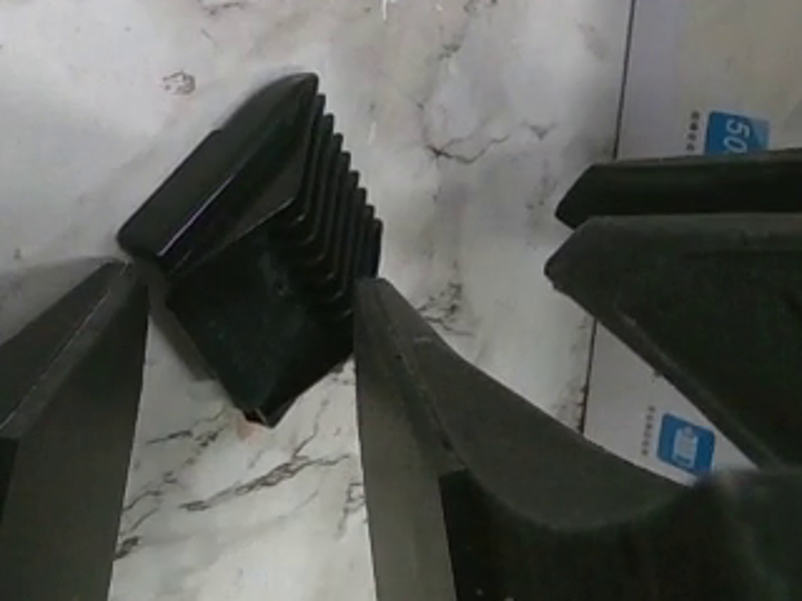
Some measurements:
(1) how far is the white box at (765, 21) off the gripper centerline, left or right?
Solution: 12.4 cm to the right
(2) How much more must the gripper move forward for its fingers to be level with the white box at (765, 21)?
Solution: about 9.8 cm
